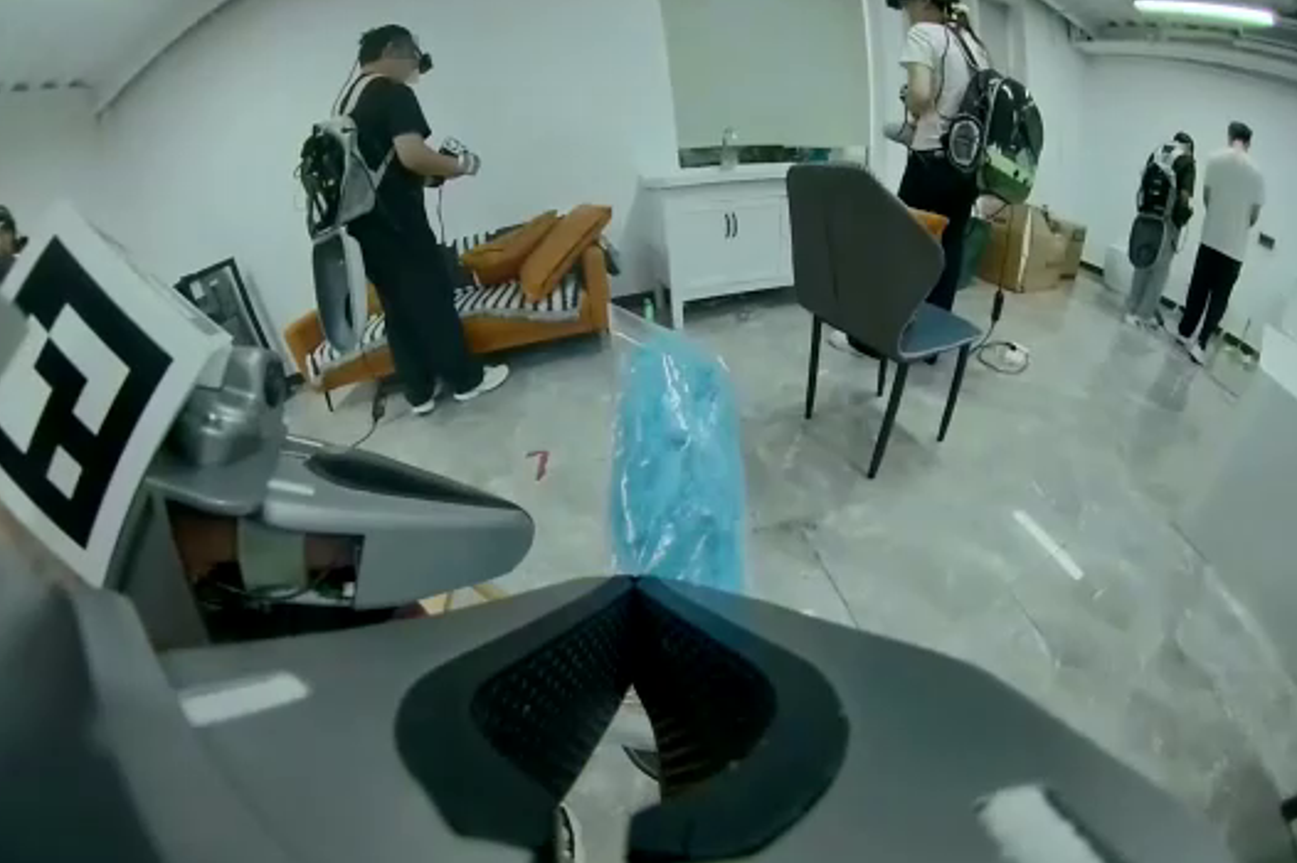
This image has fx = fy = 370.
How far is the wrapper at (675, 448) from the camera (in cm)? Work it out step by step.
Actual span ≈ 4.6 cm
Edge pixels: (615, 448), (740, 448)
Span in the image = 740 − 615 = 125 px
Distance = focal length × actual span / span in the image = 370 × 4.6 / 125 = 13.6 cm
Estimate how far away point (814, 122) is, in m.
2.04
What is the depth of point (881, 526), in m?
0.83
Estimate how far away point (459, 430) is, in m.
1.45
